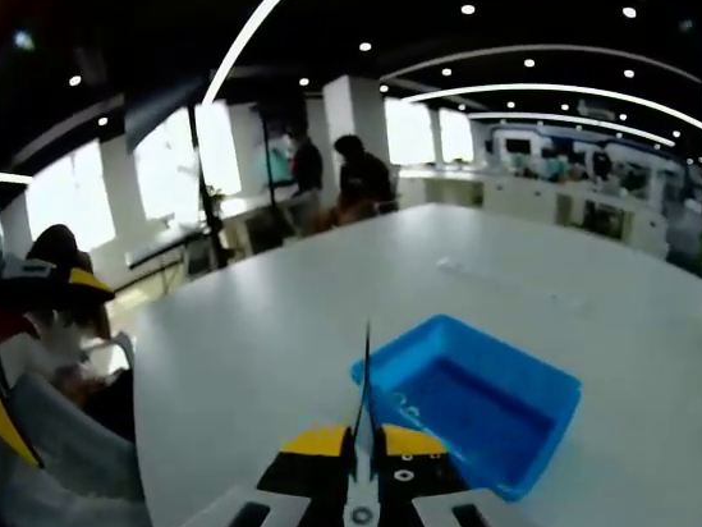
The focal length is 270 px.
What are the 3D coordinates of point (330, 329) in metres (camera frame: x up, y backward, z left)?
(-0.092, -0.374, 0.029)

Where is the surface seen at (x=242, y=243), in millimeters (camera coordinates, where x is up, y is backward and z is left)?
(225, -2696, 1138)

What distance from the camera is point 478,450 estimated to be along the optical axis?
16.8 cm

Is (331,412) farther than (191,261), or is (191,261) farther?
(191,261)

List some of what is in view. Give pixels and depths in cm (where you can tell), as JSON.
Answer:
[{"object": "container", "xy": [475, 402], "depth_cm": 21.7}, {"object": "tweezers", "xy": [366, 380]}]

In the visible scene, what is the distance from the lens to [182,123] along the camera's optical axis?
286.3 centimetres

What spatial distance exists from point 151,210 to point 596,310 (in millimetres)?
4169

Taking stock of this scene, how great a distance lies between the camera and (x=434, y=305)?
398mm

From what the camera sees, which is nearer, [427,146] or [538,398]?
[538,398]

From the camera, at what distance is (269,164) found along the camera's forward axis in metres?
1.66

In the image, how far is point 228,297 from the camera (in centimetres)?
51.7

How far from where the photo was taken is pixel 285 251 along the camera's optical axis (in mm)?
750

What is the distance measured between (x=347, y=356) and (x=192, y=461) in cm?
22.0

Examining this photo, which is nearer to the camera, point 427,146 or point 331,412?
point 331,412

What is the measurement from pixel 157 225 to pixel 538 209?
14.473ft

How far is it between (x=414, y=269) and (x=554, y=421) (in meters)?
0.39

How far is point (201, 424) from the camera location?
0.23m

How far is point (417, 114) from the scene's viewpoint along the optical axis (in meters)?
4.54
